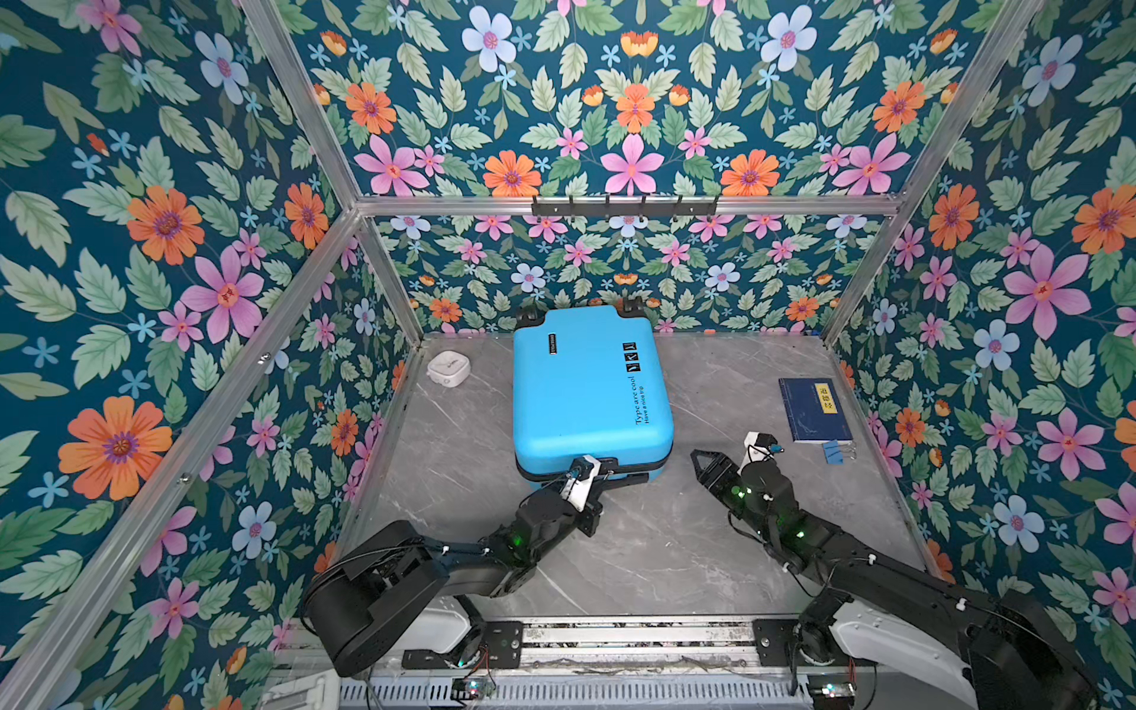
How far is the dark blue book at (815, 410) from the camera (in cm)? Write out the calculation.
Endpoints: (805, 379), (825, 442)
True span ≈ 16.9 cm
Apparent span = √((825 − 805)² + (442 − 379)²) = 66 px
Focal length ≈ 430 px
Distance from the camera = focal length × true span / apparent span = 430 × 16.9 / 66 = 110.1 cm
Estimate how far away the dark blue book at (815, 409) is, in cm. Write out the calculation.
Endpoints: (790, 417), (840, 401)
True span ≈ 13.2 cm
Apparent span = √((840 − 790)² + (417 − 401)²) = 52 px
Distance from the camera = focal length × true span / apparent span = 430 × 13.2 / 52 = 109.2 cm
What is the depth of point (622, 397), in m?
0.835
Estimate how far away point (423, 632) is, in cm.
54.9
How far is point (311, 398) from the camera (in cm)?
84.9
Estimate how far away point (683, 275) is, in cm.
110.9
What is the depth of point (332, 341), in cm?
90.9
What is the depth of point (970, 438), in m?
0.804
